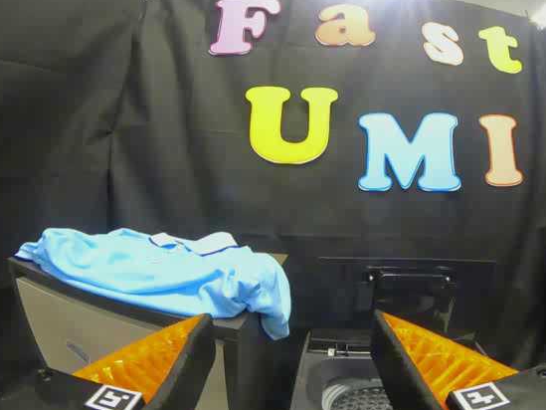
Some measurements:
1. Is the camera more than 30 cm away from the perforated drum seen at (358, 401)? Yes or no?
Yes.
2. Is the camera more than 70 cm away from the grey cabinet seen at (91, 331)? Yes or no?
No.
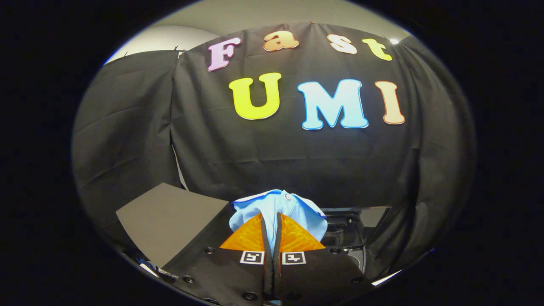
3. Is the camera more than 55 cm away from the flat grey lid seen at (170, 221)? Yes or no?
No.
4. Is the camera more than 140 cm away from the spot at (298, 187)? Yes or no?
No.
